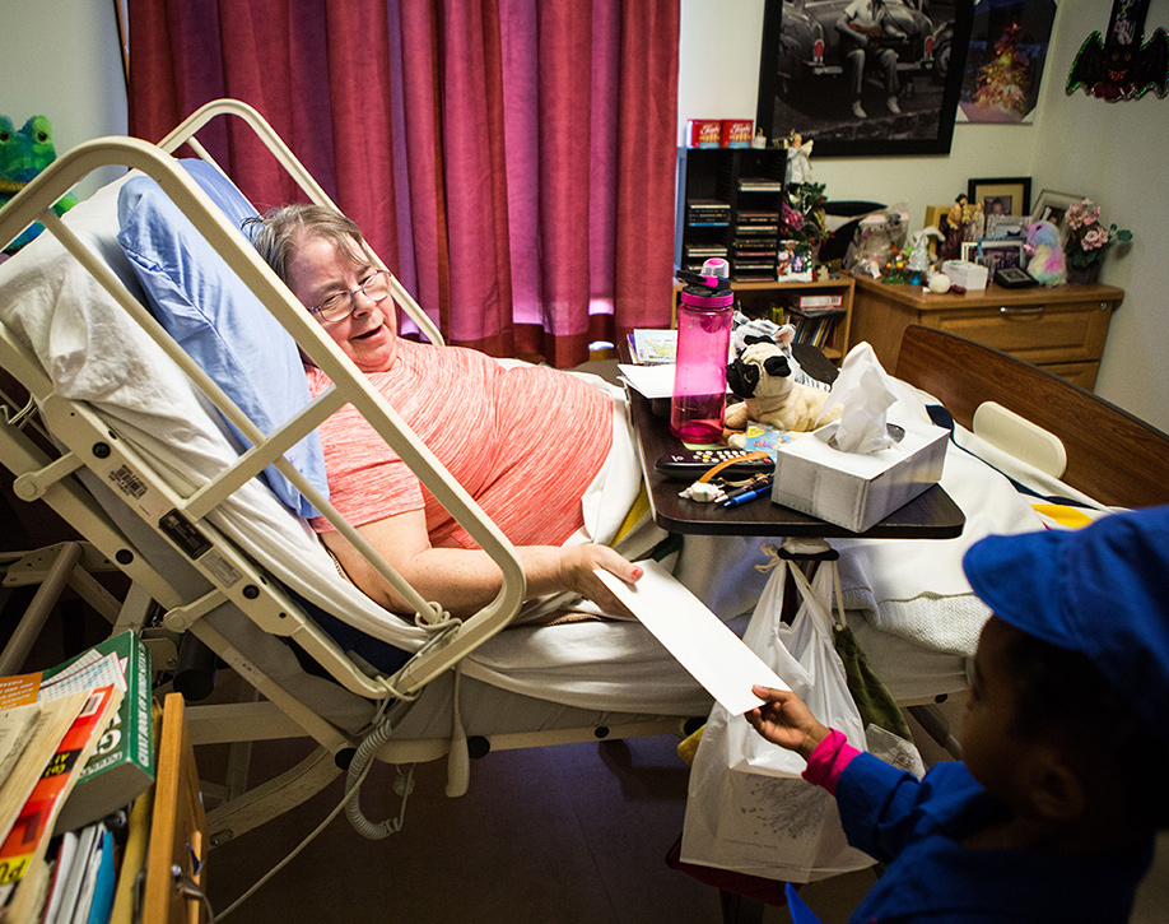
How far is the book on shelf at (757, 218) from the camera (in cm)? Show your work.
Edges: (735, 217), (778, 219)
Real size: about 15.7 cm
Size in the image = sqrt((778 - 735)^2 + (219 - 217)^2) = 43 px
Focal length: about 810 px
Depth = focal length * real size / size in the image = 810 * 15.7 / 43 = 295.7 cm
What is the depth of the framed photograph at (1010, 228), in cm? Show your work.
Edges: (984, 230), (1026, 232)
Real size: about 16.7 cm
Size in the image = sqrt((1026 - 984)^2 + (232 - 230)^2) = 42 px
Depth = focal length * real size / size in the image = 810 * 16.7 / 42 = 322.1 cm
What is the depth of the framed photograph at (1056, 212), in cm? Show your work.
Edges: (1083, 195), (1061, 237)
Real size: about 19.6 cm
Size in the image = sqrt((1083 - 1061)^2 + (237 - 195)^2) = 47 px
Depth = focal length * real size / size in the image = 810 * 19.6 / 47 = 337.8 cm
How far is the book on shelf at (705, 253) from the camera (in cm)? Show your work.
Edges: (683, 252), (727, 253)
Real size: about 16.3 cm
Size in the image = sqrt((727 - 683)^2 + (253 - 252)^2) = 44 px
Depth = focal length * real size / size in the image = 810 * 16.3 / 44 = 300.1 cm
